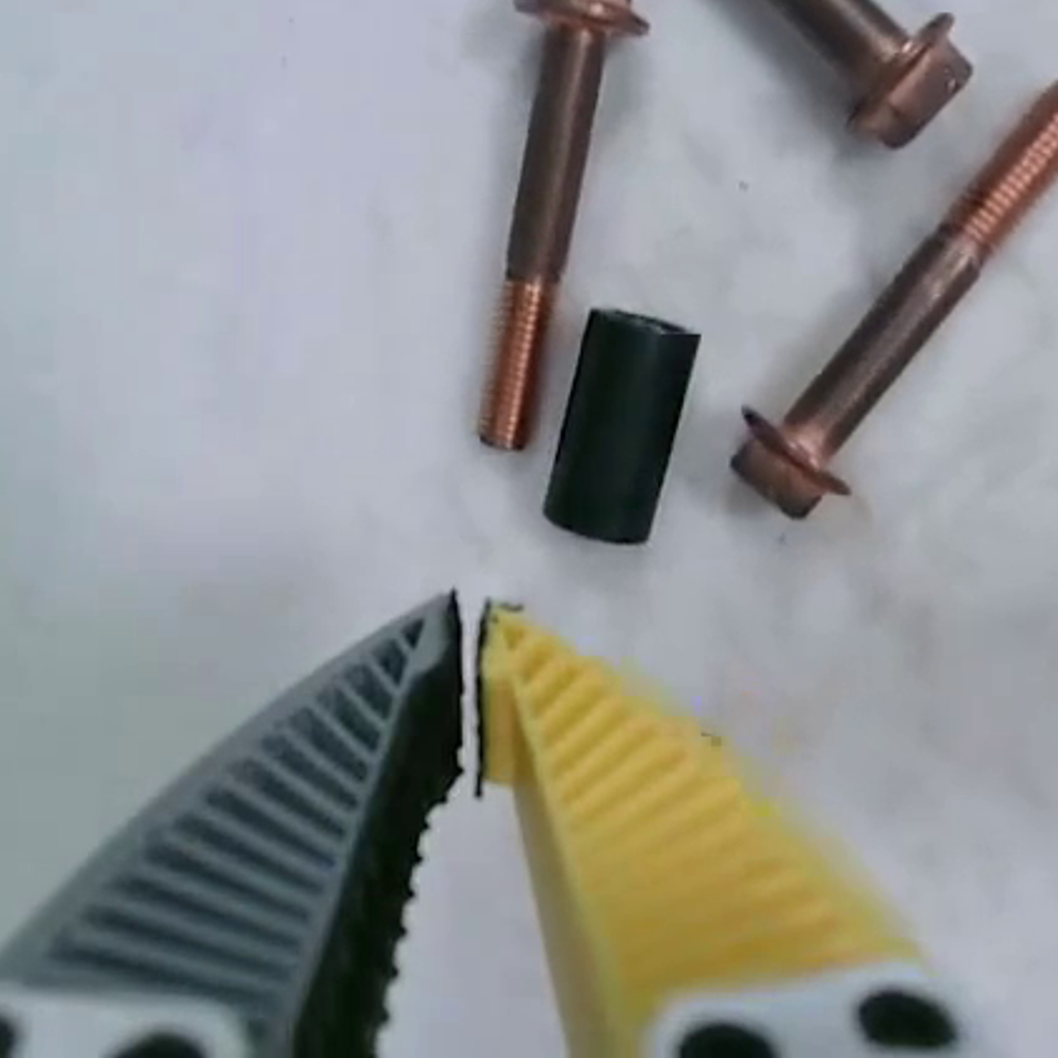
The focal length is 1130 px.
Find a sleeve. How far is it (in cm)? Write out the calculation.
Location: (624, 425)
Opposite edges: (591, 538), (647, 314)
Span in the image = √((647 - 591)² + (538 - 314)²) = 231 px
Real span ≈ 3.5 cm
Depth = focal length · real span / span in the image = 1130 · 3.5 / 231 = 17.1 cm
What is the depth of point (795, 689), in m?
0.188
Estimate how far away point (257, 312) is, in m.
0.190
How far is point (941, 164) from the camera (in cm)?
17.1
